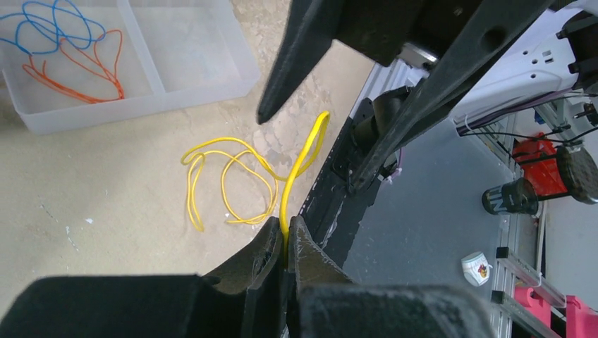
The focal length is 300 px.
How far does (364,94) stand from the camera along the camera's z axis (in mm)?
651

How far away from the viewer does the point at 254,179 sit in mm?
472

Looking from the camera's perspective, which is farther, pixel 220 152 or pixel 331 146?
pixel 331 146

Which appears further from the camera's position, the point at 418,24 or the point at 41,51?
the point at 41,51

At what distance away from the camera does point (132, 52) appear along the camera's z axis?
0.425 metres

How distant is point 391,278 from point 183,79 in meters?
0.487

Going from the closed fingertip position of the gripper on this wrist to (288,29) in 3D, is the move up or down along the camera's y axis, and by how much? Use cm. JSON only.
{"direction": "up", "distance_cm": 8.9}

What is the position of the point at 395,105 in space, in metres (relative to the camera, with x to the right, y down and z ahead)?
(0.141, -0.103, 0.467)

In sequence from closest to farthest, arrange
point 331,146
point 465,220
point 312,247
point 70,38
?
point 312,247 → point 70,38 → point 331,146 → point 465,220

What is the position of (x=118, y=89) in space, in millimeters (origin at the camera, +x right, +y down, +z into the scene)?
(-244, -109, 397)

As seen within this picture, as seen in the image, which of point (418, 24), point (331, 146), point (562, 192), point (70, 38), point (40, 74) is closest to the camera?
point (418, 24)

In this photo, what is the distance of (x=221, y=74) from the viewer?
0.491 metres

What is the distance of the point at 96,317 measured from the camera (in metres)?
0.031

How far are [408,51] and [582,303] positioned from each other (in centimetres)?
97.9

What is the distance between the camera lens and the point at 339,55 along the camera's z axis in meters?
0.648

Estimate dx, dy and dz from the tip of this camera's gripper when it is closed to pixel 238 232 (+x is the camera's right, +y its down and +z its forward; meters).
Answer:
(-0.086, 0.063, 0.290)

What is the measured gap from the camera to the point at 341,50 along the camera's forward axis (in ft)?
2.154

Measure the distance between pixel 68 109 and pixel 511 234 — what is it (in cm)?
95.9

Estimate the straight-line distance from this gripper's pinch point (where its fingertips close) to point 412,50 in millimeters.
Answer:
117

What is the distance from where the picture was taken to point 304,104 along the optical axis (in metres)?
0.563

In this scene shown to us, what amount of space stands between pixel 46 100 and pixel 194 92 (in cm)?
17.0

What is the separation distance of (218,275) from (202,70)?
1.522 ft

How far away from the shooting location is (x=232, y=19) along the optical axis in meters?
0.471

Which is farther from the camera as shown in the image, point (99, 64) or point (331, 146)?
point (331, 146)

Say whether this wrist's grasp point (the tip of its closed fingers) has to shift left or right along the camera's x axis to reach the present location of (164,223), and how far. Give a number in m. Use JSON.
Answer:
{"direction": "left", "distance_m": 0.173}

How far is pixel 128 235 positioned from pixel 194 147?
0.145 meters

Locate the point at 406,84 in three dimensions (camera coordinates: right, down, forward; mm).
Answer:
(251, -214, 735)
